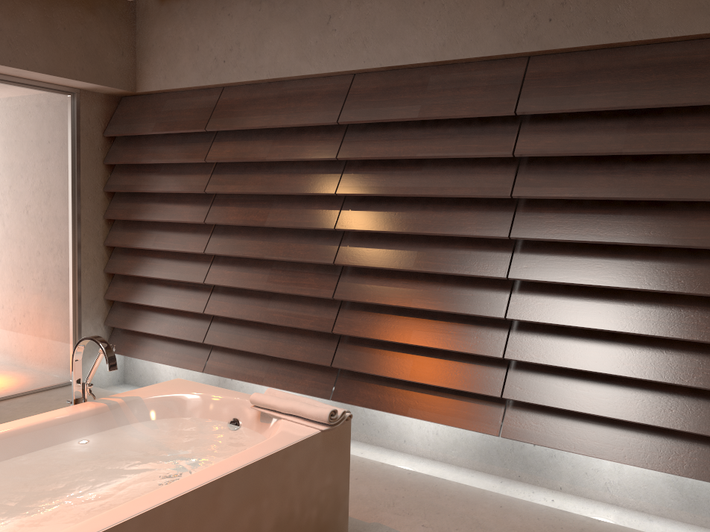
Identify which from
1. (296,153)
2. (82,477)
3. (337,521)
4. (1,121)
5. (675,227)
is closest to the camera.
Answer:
(82,477)

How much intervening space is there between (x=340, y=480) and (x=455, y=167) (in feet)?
5.37

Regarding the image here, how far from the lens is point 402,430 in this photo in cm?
363

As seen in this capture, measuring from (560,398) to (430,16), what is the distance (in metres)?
1.95

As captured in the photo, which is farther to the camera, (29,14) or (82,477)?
(29,14)

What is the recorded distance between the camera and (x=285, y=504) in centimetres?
211

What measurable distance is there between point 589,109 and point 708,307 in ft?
3.14

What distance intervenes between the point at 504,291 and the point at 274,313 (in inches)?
55.2

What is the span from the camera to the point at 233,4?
3.98m

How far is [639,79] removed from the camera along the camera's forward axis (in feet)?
9.11

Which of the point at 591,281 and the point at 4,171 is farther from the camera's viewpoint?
the point at 4,171

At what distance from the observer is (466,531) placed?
2604 mm

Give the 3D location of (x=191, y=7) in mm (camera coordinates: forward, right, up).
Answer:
(4172, -1027, 1626)

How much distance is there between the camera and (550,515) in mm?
2763

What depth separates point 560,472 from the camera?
316 centimetres

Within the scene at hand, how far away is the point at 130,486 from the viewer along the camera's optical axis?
6.45 ft

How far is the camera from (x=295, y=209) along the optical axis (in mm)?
3787

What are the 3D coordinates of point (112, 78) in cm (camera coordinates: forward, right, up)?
(433, -159, 122)

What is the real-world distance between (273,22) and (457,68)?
119 cm

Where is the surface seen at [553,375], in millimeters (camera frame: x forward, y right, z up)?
(3050, 918, -505)

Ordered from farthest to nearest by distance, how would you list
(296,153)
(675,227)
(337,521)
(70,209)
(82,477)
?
1. (70,209)
2. (296,153)
3. (675,227)
4. (337,521)
5. (82,477)

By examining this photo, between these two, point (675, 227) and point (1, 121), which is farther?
point (1, 121)

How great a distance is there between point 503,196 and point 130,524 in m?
2.14
